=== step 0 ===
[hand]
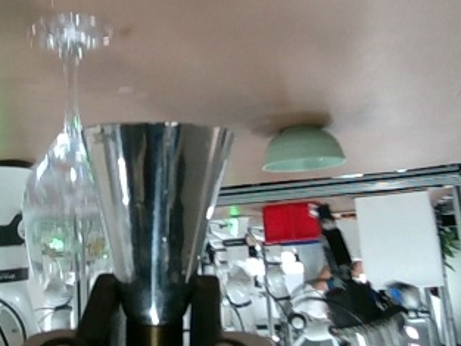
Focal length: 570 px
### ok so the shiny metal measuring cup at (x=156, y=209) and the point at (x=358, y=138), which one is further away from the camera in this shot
Of the two, the shiny metal measuring cup at (x=156, y=209) and the point at (x=358, y=138), the farther is the point at (x=358, y=138).

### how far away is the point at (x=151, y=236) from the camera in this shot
The depth at the point at (x=151, y=236) is 14cm.

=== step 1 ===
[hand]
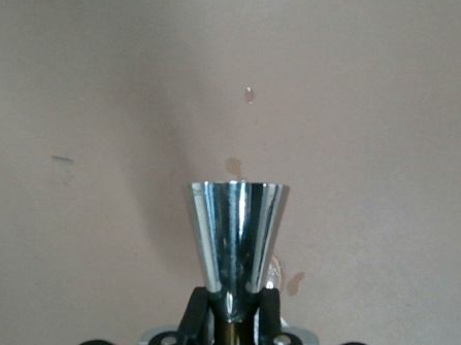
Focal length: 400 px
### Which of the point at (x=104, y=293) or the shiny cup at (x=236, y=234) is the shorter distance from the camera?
Checking the point at (x=104, y=293) against the shiny cup at (x=236, y=234), the one with less depth is the shiny cup at (x=236, y=234).

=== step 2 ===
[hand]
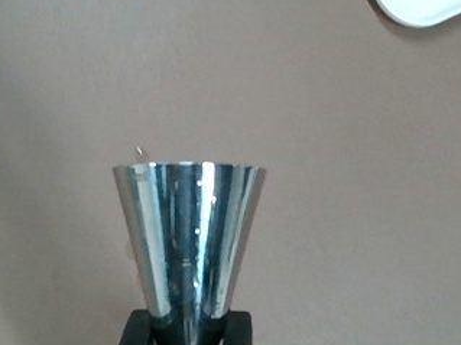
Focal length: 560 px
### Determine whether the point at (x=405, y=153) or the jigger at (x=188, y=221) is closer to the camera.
Depth-wise, of the point at (x=405, y=153) and the jigger at (x=188, y=221), the nearer is the jigger at (x=188, y=221).

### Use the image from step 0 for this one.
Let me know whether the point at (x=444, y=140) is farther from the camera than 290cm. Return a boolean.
false

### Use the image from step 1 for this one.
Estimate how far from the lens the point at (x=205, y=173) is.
From where the picture was taken, the point at (x=205, y=173) is about 36cm away.

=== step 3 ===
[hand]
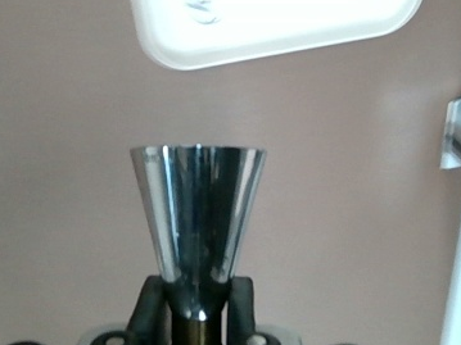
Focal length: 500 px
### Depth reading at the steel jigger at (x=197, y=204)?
The steel jigger at (x=197, y=204) has a depth from the camera of 14cm.

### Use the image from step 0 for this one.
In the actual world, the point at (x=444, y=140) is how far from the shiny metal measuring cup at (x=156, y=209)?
The point at (x=444, y=140) and the shiny metal measuring cup at (x=156, y=209) sit about 111cm from each other.

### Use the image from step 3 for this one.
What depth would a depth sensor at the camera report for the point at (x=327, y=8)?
Seen from the camera, the point at (x=327, y=8) lies at a depth of 39cm.

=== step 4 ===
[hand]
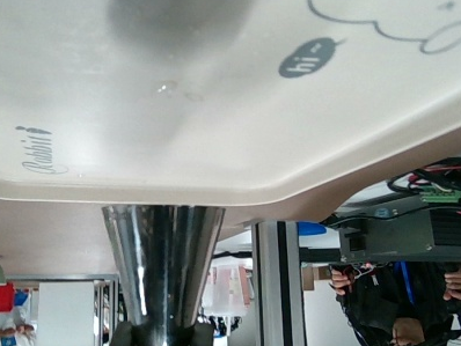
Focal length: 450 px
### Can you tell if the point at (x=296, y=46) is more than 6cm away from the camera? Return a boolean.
true

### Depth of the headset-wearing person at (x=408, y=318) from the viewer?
The headset-wearing person at (x=408, y=318) has a depth from the camera of 174cm.

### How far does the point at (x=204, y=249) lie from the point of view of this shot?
Measured from the camera, the point at (x=204, y=249) is 14cm away.

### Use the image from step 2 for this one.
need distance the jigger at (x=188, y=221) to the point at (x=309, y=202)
Taking depth into account, the jigger at (x=188, y=221) and the point at (x=309, y=202) are 26cm apart.

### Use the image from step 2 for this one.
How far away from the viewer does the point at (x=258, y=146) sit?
Looking through the camera, the point at (x=258, y=146) is about 40cm away.

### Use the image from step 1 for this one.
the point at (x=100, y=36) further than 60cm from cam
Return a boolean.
false

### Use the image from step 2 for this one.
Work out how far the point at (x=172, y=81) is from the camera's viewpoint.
Seen from the camera, the point at (x=172, y=81) lies at a depth of 39cm.

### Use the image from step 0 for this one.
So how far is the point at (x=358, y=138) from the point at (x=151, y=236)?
Measured point to point, the point at (x=358, y=138) and the point at (x=151, y=236) are 96cm apart.

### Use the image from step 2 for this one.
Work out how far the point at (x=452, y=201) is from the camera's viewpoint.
In camera coordinates, the point at (x=452, y=201) has a depth of 41cm.

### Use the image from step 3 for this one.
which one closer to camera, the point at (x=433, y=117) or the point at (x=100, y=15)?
Out of the point at (x=433, y=117) and the point at (x=100, y=15), closest to the camera is the point at (x=100, y=15).

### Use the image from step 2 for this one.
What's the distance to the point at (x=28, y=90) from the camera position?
In camera coordinates, the point at (x=28, y=90) has a depth of 38cm.

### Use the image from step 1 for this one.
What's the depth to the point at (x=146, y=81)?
The point at (x=146, y=81) appears at a camera distance of 35cm.

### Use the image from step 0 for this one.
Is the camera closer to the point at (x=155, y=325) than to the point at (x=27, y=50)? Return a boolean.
true

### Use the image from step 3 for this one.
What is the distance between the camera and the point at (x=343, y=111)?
The picture puts the point at (x=343, y=111) at a depth of 45cm.

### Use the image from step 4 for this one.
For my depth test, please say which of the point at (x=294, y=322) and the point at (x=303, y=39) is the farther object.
Of the point at (x=294, y=322) and the point at (x=303, y=39), the more remote from the camera is the point at (x=294, y=322).

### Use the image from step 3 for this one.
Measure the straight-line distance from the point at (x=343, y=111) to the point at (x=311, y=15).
As the crow flies, the point at (x=343, y=111) to the point at (x=311, y=15) is 10cm.

